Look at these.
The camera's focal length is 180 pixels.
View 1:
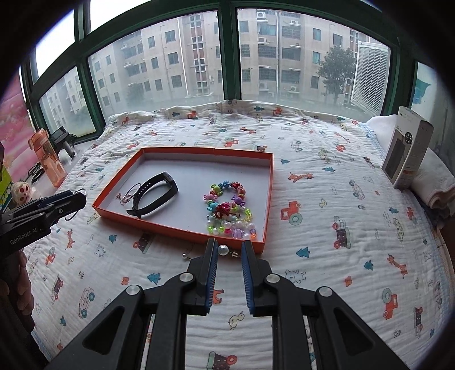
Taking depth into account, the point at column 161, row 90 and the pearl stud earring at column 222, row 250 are 615 mm apart.
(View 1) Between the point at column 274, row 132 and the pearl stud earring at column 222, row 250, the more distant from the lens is the point at column 274, row 132.
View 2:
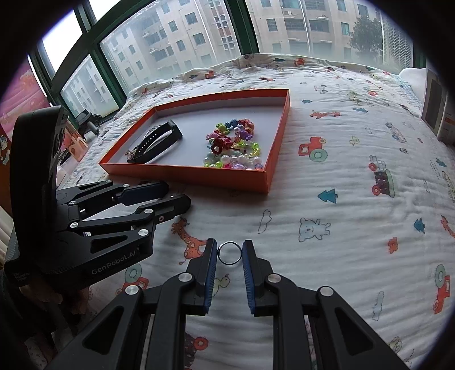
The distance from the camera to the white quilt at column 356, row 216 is 117 mm.
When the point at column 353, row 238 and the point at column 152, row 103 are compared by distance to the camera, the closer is the point at column 353, row 238.
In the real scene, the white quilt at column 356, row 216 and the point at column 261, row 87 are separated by 319 mm, point to point.
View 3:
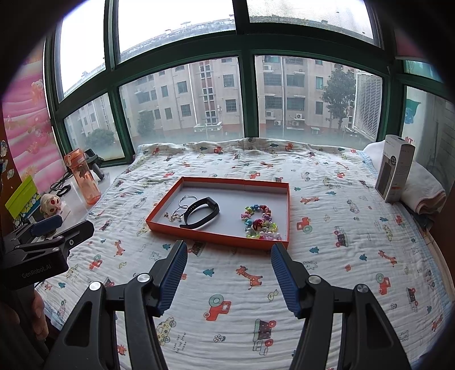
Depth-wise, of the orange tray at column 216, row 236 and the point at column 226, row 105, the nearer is the orange tray at column 216, row 236.
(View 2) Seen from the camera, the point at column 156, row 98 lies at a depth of 471 mm.
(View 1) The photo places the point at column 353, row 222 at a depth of 226 mm.
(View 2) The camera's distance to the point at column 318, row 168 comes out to 158 mm.
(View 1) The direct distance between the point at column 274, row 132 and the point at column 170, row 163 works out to 274 mm.
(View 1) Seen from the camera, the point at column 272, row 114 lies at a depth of 495 mm.
